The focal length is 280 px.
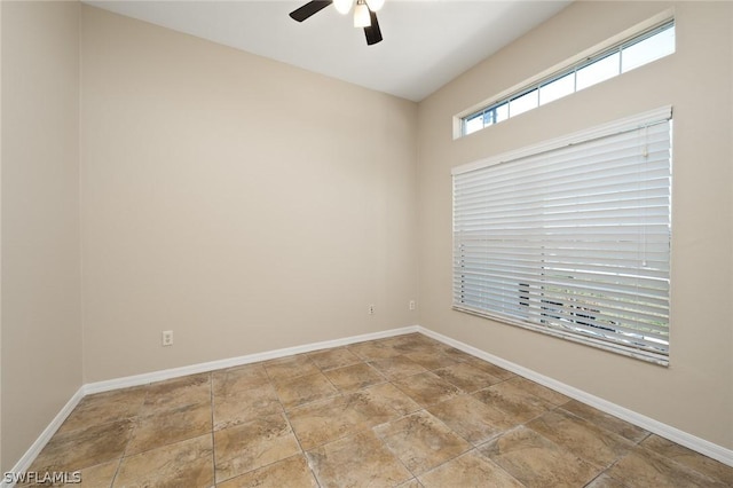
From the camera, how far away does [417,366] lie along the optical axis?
2840mm

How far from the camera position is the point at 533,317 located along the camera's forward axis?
2.57 metres

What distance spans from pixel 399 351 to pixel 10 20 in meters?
3.72

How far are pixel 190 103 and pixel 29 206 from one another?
1529 mm

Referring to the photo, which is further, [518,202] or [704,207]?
[518,202]

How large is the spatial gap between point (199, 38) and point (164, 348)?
9.52 feet

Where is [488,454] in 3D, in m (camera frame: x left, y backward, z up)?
(-0.70, -1.64, -1.21)

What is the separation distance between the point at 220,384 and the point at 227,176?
1.91 m

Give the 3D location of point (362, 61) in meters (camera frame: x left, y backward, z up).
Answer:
(0.04, -3.05, 1.96)

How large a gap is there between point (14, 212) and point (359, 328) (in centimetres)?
296

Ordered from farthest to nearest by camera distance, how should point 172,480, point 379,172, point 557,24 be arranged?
point 379,172 > point 557,24 > point 172,480

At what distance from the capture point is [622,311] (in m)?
1.98

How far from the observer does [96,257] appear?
2330 mm

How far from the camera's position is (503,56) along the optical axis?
2.81m

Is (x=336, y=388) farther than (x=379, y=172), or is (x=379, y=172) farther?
(x=379, y=172)

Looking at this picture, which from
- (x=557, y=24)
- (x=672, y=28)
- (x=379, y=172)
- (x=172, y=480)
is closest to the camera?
(x=172, y=480)

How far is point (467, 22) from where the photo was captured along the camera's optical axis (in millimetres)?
2480

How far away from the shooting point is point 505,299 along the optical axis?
2.81 meters

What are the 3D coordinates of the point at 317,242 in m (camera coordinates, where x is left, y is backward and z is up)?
(0.56, -3.27, 0.02)

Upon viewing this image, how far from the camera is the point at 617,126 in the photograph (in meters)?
2.01

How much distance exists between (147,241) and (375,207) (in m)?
2.39

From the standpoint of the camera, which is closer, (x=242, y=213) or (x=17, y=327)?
(x=17, y=327)

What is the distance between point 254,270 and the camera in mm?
2934
